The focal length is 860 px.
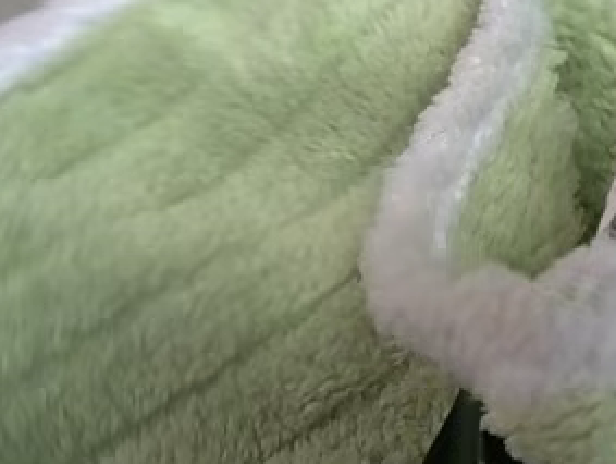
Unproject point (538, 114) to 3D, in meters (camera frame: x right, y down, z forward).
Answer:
(0.027, -0.014, 0.098)

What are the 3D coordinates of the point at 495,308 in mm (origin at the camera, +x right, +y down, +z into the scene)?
(15, 6, 68)

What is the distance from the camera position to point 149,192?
11.2cm

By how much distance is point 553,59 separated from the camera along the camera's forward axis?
0.101 metres

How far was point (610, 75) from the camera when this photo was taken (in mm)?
95

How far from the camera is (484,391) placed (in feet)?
0.215

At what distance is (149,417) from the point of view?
3.96 inches

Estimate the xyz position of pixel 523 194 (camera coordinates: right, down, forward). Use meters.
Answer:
(0.024, -0.004, 0.094)

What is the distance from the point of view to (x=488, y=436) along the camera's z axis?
63 mm

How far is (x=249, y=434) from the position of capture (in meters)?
0.099

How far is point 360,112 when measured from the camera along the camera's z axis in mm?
114

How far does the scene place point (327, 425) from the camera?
0.100m
